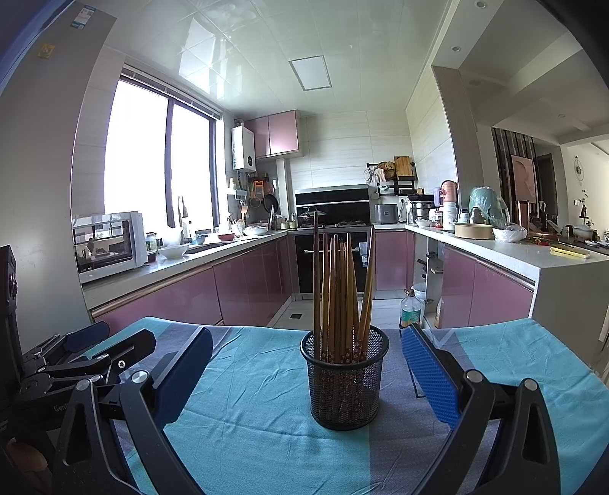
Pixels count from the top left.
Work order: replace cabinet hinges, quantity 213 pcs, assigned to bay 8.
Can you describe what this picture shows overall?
A black mesh holder full of thin wooden sticks stands on a table covered with a blue cloth, with dark gripper jaws on either side of it. Behind it is a kitchen with glossy pinkish-purple cabinets, pale countertops and a large window on the left. Various appliances, bowls and containers sit along the counters.
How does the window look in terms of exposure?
Overexposed, almost pure white
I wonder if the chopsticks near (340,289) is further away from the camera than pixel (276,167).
no
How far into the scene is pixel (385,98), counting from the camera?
6.8 ft
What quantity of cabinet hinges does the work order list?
213 pcs
